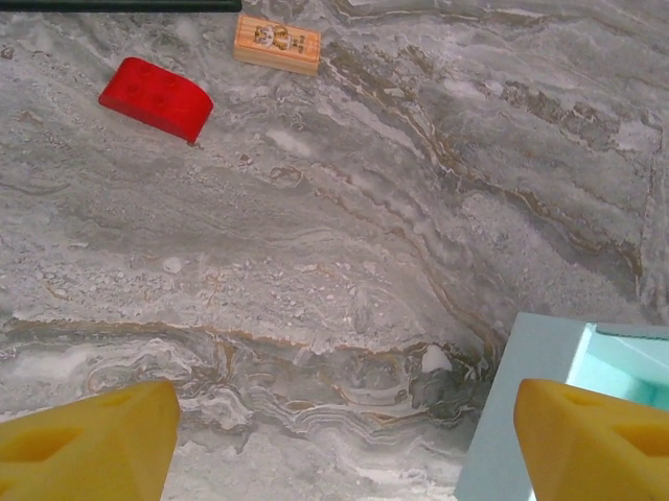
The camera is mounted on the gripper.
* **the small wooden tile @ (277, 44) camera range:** 0.289 m
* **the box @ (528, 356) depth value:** 0.206 m
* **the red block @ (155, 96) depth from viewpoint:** 0.253 m
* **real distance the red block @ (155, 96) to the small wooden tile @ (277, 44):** 0.094 m
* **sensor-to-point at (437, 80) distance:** 0.334 m
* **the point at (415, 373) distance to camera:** 0.269 m
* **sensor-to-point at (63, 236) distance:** 0.239 m
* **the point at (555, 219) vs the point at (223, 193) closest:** the point at (223, 193)
